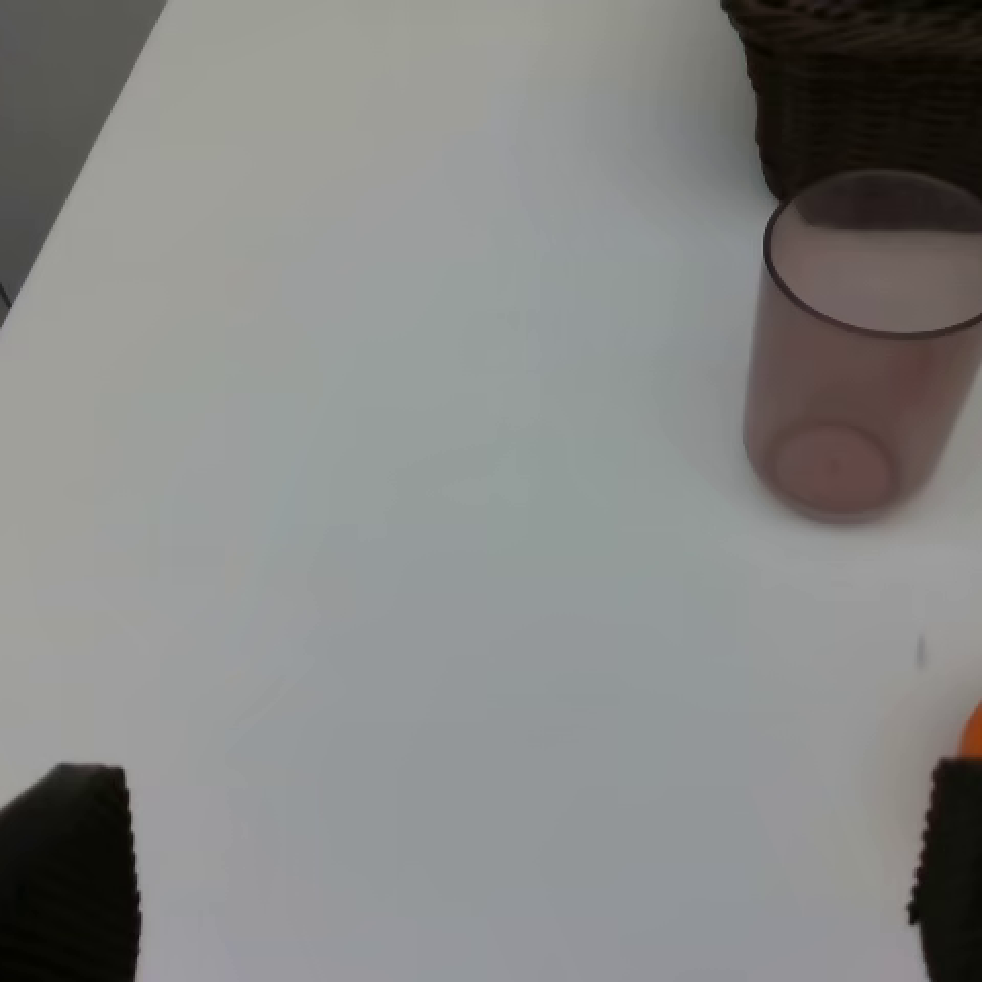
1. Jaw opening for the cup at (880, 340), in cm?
It measures about 6.8 cm.
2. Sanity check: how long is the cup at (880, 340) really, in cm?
11.2 cm, roughly.
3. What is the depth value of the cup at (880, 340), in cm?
Close to 33.8 cm.
